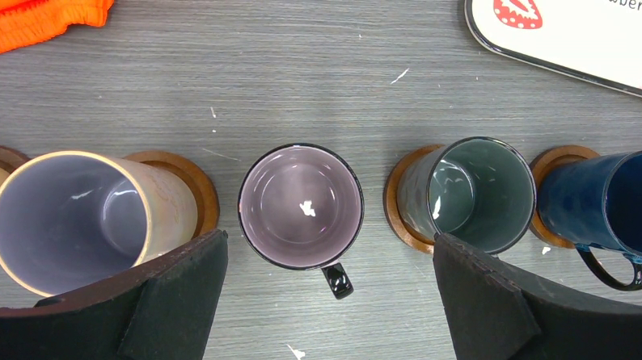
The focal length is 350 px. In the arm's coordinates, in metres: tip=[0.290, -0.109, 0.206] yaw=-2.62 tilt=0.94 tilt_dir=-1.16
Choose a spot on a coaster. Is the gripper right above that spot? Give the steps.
Coaster: pixel (563, 155)
Where the gripper would land: (304, 226)
Gap right in the picture ≈ 0.270 m
Gap up in the picture ≈ 0.073 m
Picture right, in the arm's axes = (cos(yaw), sin(yaw)) = (cos(-2.62), sin(-2.62)) = (-0.867, -0.498)
Picture up, in the arm's axes = (-sin(yaw), cos(yaw)) = (0.498, -0.867)
Move = gap right × picture right + gap up × picture up = 0.270 × (-0.867, -0.498) + 0.073 × (0.498, -0.867) = (-0.198, -0.198) m
Target = tip + move = (0.290, -0.109) + (-0.198, -0.198) = (0.092, -0.307) m
Length of the move = √((-0.198)² + (-0.198)²) = 0.280 m
Lined up (within 0.02 m)? 0.280 ≥ 0.02, so no
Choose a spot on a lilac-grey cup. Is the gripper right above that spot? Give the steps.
Lilac-grey cup: pixel (301, 201)
Where the gripper would land: (304, 226)
Gap right in the picture ≈ -0.004 m
Gap up in the picture ≈ 0.024 m
Picture right, in the arm's axes = (cos(yaw), sin(yaw)) = (cos(-2.62), sin(-2.62)) = (-0.867, -0.498)
Picture up, in the arm's axes = (-sin(yaw), cos(yaw)) = (0.498, -0.867)
Move = gap right × picture right + gap up × picture up = -0.004 × (-0.867, -0.498) + 0.024 × (0.498, -0.867) = (0.015, -0.019) m
Target = tip + move = (0.290, -0.109) + (0.015, -0.019) = (0.305, -0.128) m
Length of the move = √(0.015² + (-0.019)²) = 0.024 m
Lined up (within 0.02 m)? 0.024 ≥ 0.02, so no
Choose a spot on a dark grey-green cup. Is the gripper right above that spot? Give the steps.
Dark grey-green cup: pixel (467, 186)
Where the gripper would land: (304, 226)
Gap right in the picture ≈ 0.164 m
Gap up in the picture ≈ 0.040 m
Picture right, in the arm's axes = (cos(yaw), sin(yaw)) = (cos(-2.62), sin(-2.62)) = (-0.867, -0.498)
Picture up, in the arm's axes = (-sin(yaw), cos(yaw)) = (0.498, -0.867)
Move = gap right × picture right + gap up × picture up = 0.164 × (-0.867, -0.498) + 0.040 × (0.498, -0.867) = (-0.122, -0.116) m
Target = tip + move = (0.290, -0.109) + (-0.122, -0.116) = (0.168, -0.225) m
Length of the move = √((-0.122)² + (-0.116)²) = 0.168 m
Lined up (within 0.02 m)? 0.168 ≥ 0.02, so no
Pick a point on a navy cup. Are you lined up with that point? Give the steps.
Navy cup: pixel (581, 202)
Where the gripper would land: (304, 226)
Gap right in the picture ≈ 0.239 m
Gap up in the picture ≈ 0.022 m
Picture right, in the arm's axes = (cos(yaw), sin(yaw)) = (cos(-2.62), sin(-2.62)) = (-0.867, -0.498)
Picture up, in the arm's axes = (-sin(yaw), cos(yaw)) = (0.498, -0.867)
Move = gap right × picture right + gap up × picture up = 0.239 × (-0.867, -0.498) + 0.022 × (0.498, -0.867) = (-0.196, -0.138) m
Target = tip + move = (0.290, -0.109) + (-0.196, -0.138) = (0.094, -0.247) m
Length of the move = √((-0.196)² + (-0.138)²) = 0.240 m
Lined up (within 0.02 m)? 0.240 ≥ 0.02, so no
